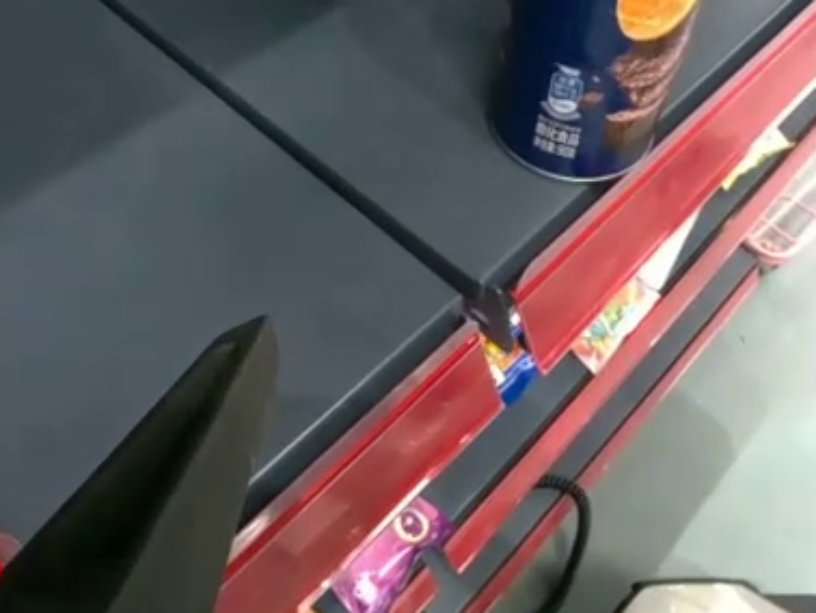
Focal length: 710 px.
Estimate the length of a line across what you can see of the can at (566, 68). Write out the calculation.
True size ~ 5.9 cm
Edge pixels: (504, 60), (671, 82)
Size in the image = sqrt((671 - 504)**2 + (82 - 60)**2) = 168 px
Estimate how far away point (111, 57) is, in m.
0.276
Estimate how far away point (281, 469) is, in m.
0.211
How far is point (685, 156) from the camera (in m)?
0.301
